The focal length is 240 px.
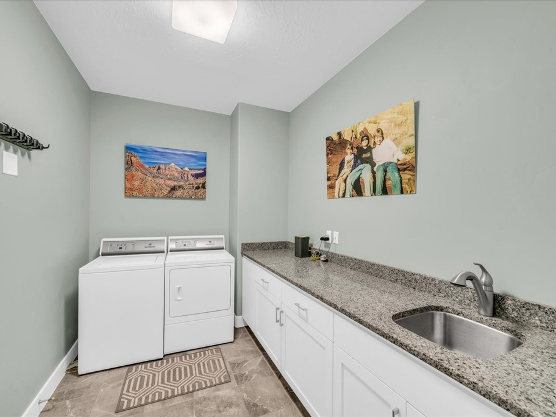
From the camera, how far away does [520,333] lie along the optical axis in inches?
37.3

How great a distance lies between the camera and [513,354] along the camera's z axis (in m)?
0.81

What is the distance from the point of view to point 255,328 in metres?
2.37

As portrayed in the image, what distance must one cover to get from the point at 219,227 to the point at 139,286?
1.20m

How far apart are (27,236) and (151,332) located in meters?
1.23

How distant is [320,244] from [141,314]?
1.75 m

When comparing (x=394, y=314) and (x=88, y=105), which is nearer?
(x=394, y=314)

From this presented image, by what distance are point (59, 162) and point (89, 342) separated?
147 centimetres

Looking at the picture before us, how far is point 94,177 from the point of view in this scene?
8.44 feet

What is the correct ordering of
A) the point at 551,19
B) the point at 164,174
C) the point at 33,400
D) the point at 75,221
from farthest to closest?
1. the point at 164,174
2. the point at 75,221
3. the point at 33,400
4. the point at 551,19

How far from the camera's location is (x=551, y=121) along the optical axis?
3.21ft

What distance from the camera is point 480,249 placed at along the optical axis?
1.19 meters

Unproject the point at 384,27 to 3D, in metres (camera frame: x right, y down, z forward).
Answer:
(0.75, -1.26, 1.69)

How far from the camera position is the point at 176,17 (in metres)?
1.47

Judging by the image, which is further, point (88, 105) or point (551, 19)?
point (88, 105)

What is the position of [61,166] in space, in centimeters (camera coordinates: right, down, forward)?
(-173, -34, 189)

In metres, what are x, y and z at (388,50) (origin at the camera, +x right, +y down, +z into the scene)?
(0.78, -1.12, 1.71)

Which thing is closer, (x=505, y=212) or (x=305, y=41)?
(x=505, y=212)

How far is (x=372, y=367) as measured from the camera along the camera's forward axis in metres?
1.01

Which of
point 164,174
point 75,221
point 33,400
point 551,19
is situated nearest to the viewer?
point 551,19

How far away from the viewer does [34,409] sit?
4.91 ft

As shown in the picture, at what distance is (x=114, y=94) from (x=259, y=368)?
10.4ft

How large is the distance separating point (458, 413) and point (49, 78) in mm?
2828
